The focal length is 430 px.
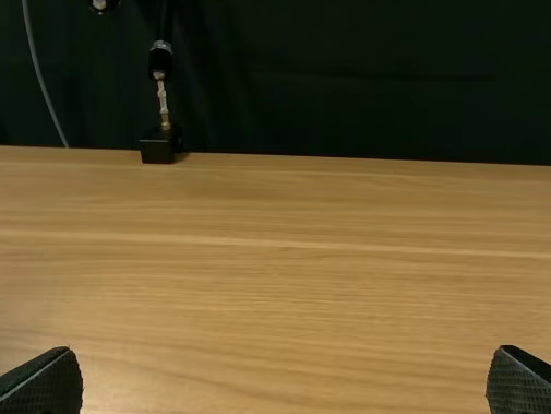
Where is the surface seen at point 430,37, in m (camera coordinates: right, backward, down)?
(0.224, -0.610, -0.244)

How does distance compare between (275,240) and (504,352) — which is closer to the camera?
(504,352)

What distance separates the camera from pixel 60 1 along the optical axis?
2.115 feet

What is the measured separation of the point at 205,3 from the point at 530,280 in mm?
559

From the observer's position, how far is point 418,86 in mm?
641

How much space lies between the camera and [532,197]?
51.0cm

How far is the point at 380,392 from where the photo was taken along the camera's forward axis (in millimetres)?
269

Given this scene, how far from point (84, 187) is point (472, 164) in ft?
1.733

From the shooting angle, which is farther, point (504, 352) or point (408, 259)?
point (408, 259)

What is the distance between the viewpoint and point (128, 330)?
12.56 inches

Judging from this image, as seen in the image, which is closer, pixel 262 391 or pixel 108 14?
pixel 262 391

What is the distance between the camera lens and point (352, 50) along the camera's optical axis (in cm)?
63.2

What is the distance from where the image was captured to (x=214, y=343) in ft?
1.008

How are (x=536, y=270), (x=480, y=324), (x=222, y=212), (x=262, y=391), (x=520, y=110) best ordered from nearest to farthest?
(x=262, y=391)
(x=480, y=324)
(x=536, y=270)
(x=222, y=212)
(x=520, y=110)

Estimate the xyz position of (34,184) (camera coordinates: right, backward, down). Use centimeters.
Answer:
(-31.0, -54.6, -2.9)

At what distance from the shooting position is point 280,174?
0.569 meters

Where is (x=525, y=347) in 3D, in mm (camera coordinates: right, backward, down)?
(182, -302, 103)

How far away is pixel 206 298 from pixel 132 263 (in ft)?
0.295

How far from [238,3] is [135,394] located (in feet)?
1.810

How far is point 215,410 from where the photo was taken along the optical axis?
260 mm

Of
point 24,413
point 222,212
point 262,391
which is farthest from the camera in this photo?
point 222,212

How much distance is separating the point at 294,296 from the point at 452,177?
0.325 metres

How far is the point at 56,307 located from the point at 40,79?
1.676ft
